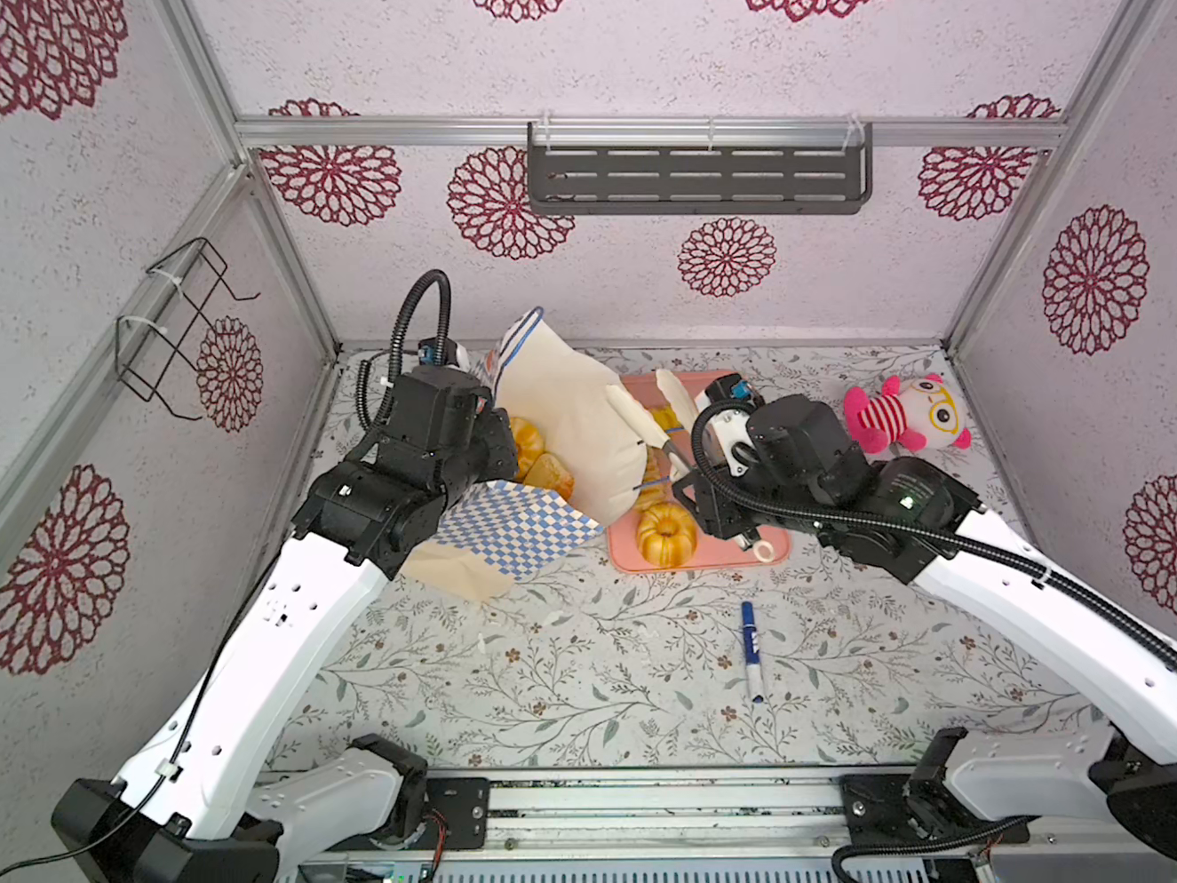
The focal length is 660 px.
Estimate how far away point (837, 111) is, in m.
0.951
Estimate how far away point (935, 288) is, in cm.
119.6
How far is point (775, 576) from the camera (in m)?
0.949
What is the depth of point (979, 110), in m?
0.952
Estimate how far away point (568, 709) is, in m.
0.832
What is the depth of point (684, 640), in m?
0.888
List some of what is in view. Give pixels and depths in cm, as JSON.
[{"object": "checkered paper bag", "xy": [488, 536], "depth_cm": 80.7}, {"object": "black wire rack", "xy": [157, 357], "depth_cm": 77.4}, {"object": "metal base rail", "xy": [538, 811], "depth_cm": 77.1}]
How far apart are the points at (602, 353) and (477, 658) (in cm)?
58.4
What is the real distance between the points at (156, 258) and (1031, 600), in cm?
96.8
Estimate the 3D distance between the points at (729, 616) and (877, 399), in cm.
43.3
